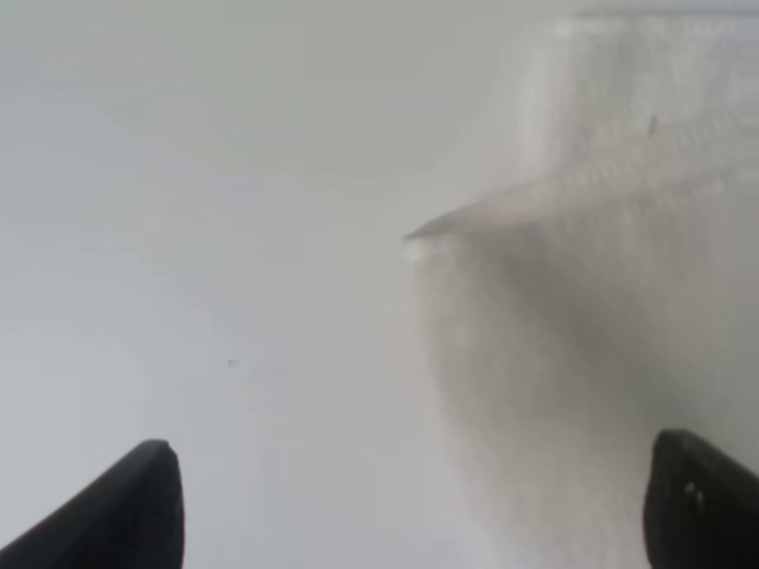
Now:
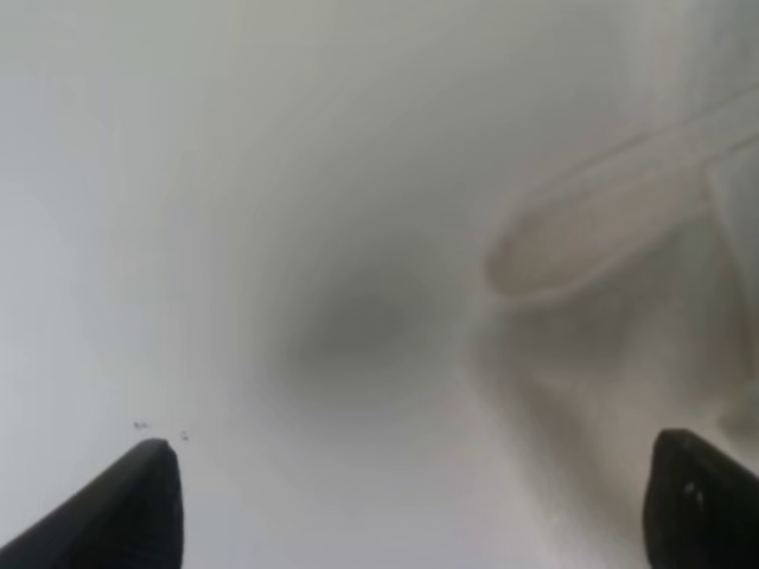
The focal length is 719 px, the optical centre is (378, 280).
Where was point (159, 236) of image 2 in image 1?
[272, 231]
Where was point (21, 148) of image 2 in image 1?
[204, 175]
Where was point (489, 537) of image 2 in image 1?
[469, 467]
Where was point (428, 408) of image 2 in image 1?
[430, 361]
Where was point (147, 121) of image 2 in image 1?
[275, 163]
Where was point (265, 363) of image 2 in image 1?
[325, 319]
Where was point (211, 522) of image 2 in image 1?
[278, 429]
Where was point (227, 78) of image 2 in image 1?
[322, 141]
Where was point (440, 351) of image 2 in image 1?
[440, 320]
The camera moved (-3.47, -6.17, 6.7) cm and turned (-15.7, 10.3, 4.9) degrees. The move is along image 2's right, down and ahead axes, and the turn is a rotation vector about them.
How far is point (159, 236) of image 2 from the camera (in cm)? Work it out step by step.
Match in image 1: (272, 231)
Lens distortion: small
Corrected for the turn = (272, 231) rotated by (15.7, -10.3, -4.9) degrees = (110, 33)
Parallax in y = 33 - 236 = -203 px
Pixels from centre = 33 - 280 = -247 px
Depth = (focal length × move down - pixels from centre × move ahead) / parallax = (719 × (-6.17) - (-247) × 6.7) / (-203) = (-4436.23 - (-1654.9)) / (-203) = -2781.33 / (-203) = 13.7 cm
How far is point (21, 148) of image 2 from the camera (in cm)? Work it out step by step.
Match in image 1: (204, 175)
Lens distortion: small
Corrected for the turn = (204, 175) rotated by (15.7, -10.3, -4.9) degrees = (18, -31)
Parallax in y = -31 - 148 = -179 px
Pixels from centre = -31 - 280 = -311 px
Depth = (focal length × move down - pixels from centre × move ahead) / parallax = (719 × (-6.17) - (-311) × 6.7) / (-179) = (-4436.23 - (-2083.7)) / (-179) = -2352.53 / (-179) = 13.1 cm
